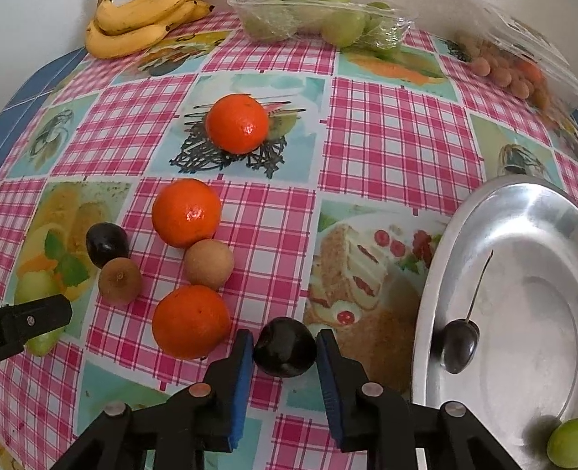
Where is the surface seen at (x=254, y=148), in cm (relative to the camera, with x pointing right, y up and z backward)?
(-2.1, 5.5, -17.0)

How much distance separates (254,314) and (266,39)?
0.266 meters

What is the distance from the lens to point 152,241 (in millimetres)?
155

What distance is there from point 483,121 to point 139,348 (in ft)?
1.029

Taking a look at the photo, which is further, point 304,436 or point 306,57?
point 306,57

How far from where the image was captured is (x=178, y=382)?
120 mm

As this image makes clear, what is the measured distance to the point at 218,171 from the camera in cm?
17.4

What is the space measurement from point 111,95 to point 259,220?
237 mm

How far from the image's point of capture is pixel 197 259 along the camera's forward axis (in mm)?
127

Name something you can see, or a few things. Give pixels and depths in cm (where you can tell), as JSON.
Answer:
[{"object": "steel tray", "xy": [556, 207]}, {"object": "dark plum", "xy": [285, 353], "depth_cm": 10.7}]

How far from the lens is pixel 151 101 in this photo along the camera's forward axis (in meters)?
0.214

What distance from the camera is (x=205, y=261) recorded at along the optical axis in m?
0.127

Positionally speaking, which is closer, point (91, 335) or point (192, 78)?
point (91, 335)

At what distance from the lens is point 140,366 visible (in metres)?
0.123

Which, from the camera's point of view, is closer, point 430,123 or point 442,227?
point 442,227

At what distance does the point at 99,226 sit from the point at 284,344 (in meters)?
0.122

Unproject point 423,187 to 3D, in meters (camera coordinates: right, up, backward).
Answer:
(0.086, 0.032, -0.165)

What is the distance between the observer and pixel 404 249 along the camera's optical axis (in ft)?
0.483
